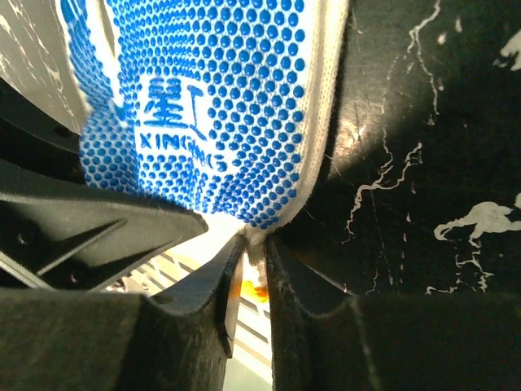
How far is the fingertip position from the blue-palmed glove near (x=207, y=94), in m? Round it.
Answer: 0.07 m
